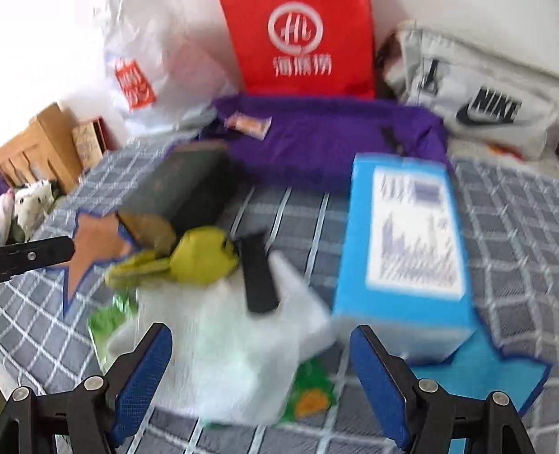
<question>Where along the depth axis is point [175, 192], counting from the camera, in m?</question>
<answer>0.237 metres.</answer>
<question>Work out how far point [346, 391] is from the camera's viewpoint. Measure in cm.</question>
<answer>15.7 centimetres.</answer>
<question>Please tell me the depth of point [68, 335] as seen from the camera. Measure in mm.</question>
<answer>209 millimetres.</answer>
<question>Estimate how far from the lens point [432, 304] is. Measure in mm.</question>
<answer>138 millimetres.</answer>
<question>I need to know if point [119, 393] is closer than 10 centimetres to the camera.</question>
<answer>Yes.</answer>
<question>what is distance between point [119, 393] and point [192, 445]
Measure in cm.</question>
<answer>13.4 centimetres.</answer>
